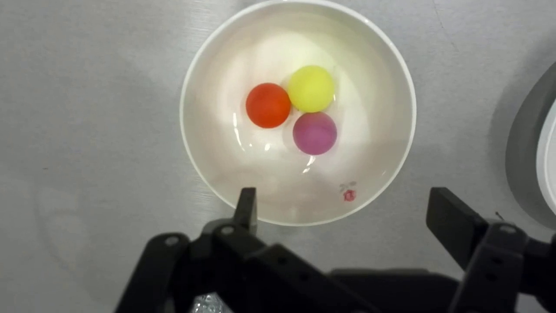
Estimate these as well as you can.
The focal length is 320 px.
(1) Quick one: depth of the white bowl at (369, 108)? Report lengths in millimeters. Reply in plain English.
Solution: Along the camera's viewing axis, the white bowl at (369, 108) is 276 millimeters out.
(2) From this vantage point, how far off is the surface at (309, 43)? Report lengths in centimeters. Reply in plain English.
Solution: The depth of the surface at (309, 43) is 26.1 centimeters.
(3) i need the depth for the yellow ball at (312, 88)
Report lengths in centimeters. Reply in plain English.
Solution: Seen from the camera, the yellow ball at (312, 88) lies at a depth of 25.5 centimeters.
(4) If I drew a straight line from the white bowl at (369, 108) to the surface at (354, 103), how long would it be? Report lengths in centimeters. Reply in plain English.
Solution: The distance separating the white bowl at (369, 108) and the surface at (354, 103) is roughly 1.4 centimeters.
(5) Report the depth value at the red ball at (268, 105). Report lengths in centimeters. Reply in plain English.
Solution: In this image, the depth of the red ball at (268, 105) is roughly 26.3 centimeters.
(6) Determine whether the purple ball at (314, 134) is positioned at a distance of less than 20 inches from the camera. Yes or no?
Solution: Yes
